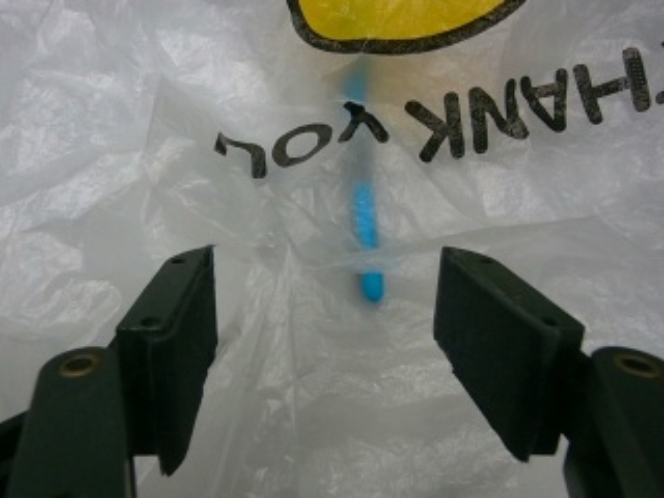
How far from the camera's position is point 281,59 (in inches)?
8.77

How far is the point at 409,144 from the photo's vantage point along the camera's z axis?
20.9 centimetres

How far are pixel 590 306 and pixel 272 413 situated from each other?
0.126 meters

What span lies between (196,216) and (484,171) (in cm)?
12.8

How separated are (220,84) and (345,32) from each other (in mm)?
64

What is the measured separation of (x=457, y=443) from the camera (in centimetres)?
15.3

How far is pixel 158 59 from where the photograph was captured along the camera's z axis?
0.222 m

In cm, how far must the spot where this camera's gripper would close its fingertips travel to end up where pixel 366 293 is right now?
6.2

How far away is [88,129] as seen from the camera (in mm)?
199

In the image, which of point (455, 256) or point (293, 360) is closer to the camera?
point (455, 256)

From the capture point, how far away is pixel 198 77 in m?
0.217

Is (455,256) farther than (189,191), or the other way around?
(189,191)

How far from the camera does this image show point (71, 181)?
0.609ft

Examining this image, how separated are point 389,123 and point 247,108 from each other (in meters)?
0.067

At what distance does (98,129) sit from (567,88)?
0.749 feet

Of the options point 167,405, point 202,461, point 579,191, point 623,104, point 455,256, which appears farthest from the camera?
point 623,104

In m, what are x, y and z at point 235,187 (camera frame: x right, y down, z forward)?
(-0.042, -0.026, 0.191)

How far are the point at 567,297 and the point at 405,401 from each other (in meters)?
0.077

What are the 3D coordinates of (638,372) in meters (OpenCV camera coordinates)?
(0.044, 0.018, 0.069)

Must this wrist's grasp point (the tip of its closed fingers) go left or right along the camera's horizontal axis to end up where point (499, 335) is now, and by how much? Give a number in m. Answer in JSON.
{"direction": "right", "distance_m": 0.031}

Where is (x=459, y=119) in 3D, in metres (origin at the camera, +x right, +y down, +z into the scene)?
(0.059, -0.060, 0.216)

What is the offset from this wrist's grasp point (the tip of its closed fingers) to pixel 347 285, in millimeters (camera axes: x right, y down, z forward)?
(7, 6, 62)

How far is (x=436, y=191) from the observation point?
0.199 metres

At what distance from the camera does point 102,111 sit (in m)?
0.205

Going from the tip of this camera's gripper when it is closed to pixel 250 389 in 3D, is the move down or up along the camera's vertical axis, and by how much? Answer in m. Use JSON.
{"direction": "down", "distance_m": 0.041}

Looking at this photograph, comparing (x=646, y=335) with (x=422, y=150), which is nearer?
(x=646, y=335)

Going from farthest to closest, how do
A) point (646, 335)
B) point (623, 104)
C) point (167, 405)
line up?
point (623, 104)
point (646, 335)
point (167, 405)
